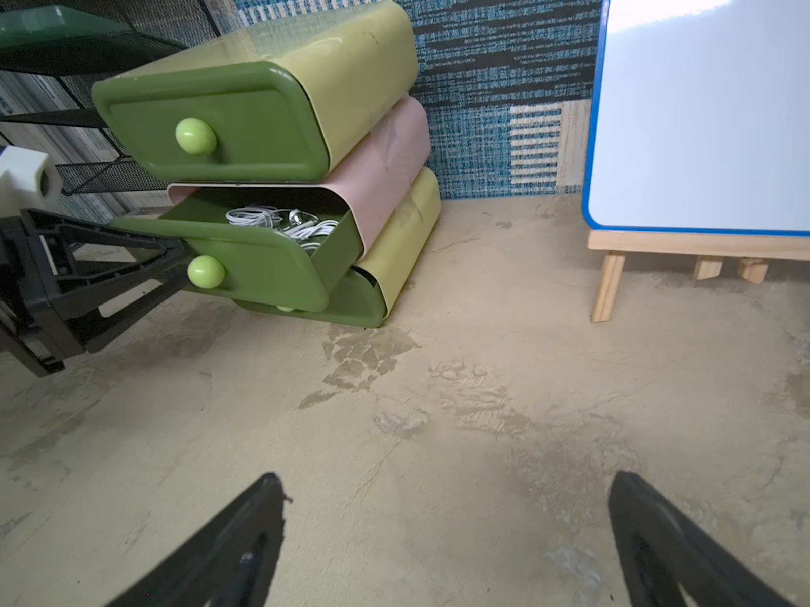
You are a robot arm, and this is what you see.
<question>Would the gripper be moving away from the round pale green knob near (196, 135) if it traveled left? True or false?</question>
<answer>false</answer>
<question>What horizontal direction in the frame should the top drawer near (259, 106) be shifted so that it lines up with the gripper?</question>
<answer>right</answer>
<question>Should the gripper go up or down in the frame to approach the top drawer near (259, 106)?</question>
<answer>up</answer>
